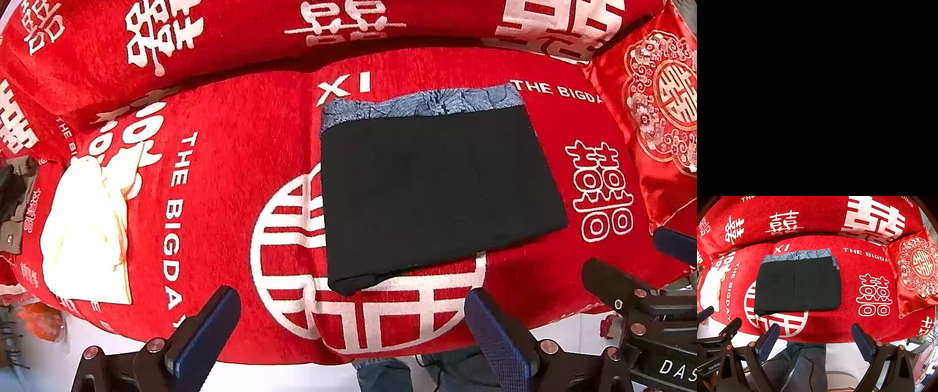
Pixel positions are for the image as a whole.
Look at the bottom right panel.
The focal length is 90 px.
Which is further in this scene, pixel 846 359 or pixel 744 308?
pixel 846 359

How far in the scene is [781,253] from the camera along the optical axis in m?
0.390

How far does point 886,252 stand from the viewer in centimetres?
36.2

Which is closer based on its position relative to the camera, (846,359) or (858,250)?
(858,250)

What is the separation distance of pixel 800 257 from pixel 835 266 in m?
0.117

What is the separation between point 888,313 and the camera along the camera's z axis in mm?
305

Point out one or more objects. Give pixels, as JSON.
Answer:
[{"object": "red embroidered cushion", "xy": [917, 271]}]

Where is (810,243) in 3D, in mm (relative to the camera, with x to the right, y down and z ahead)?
(-22, -256, 389)

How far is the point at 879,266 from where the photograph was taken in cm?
35.2

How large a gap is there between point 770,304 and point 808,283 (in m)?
0.133

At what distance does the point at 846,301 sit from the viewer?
0.319m

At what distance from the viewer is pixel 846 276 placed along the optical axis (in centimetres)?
33.8

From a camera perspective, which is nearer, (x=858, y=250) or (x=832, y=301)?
(x=832, y=301)

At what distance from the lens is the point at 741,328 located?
13.37 inches

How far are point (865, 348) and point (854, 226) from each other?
0.484 meters

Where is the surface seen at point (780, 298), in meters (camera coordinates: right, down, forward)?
(-0.103, 0.004, 0.265)

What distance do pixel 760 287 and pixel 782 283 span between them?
3.20 inches

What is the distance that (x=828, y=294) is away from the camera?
0.834 ft
